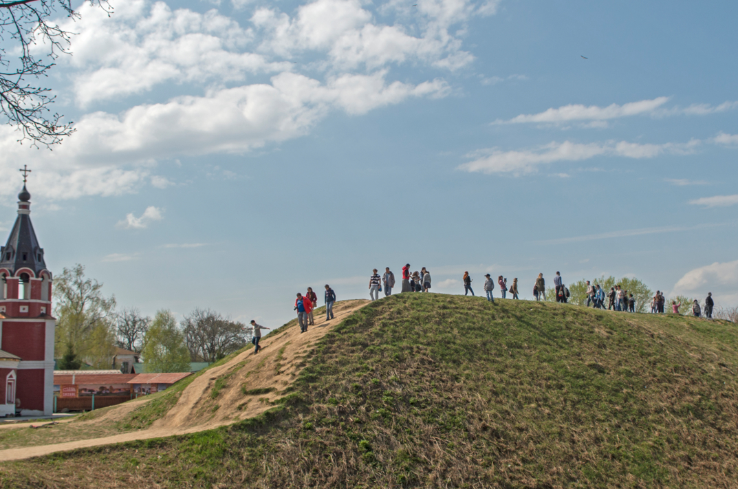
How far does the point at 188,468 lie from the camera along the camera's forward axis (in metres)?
14.7

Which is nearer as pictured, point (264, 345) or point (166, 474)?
point (166, 474)

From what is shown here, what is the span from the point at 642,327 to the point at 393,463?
54.7 ft

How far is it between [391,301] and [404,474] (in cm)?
1083

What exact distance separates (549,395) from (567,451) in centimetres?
296

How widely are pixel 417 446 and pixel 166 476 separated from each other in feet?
20.0

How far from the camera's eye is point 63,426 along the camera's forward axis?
910 inches

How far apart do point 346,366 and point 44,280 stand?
33.3m

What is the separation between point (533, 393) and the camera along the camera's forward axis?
63.3 feet

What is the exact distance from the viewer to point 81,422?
2347 centimetres

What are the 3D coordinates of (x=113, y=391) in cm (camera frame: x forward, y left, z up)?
(5263, 2118, -1232)

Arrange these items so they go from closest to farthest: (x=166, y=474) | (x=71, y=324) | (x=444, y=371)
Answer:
(x=166, y=474), (x=444, y=371), (x=71, y=324)

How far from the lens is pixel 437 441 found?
52.9 ft

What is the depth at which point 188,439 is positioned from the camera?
15956mm

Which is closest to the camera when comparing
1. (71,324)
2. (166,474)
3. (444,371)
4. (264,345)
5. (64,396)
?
(166,474)

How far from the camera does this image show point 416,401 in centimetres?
1781

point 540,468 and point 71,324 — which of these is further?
point 71,324

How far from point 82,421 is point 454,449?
15425 mm

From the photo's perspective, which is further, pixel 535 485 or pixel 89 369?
pixel 89 369

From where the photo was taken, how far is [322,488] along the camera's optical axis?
14.2 meters

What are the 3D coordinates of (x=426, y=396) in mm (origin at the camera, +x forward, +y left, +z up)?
(18154, -1715, -4533)

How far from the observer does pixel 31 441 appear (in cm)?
1975

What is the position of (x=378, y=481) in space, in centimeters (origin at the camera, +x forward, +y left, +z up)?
(1453, -24, -564)
